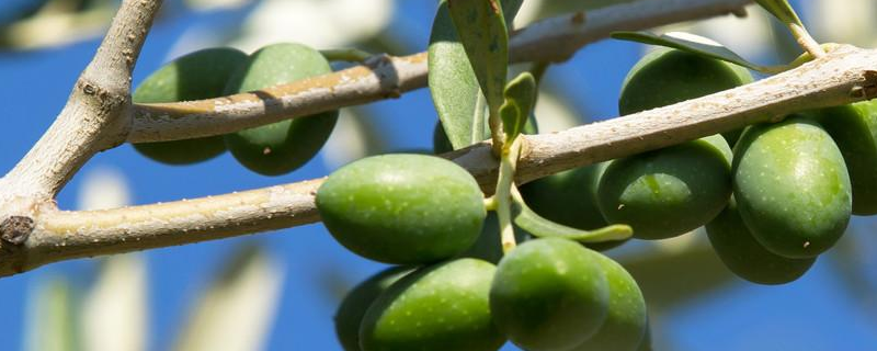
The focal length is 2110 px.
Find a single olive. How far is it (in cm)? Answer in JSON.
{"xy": [402, 208], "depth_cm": 26.6}
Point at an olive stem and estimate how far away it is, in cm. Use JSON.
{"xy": [505, 194], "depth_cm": 27.6}
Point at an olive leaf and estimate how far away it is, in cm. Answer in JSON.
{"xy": [693, 47], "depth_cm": 30.3}
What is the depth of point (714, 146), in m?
0.30
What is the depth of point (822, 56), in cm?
30.1
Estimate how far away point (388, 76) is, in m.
0.35
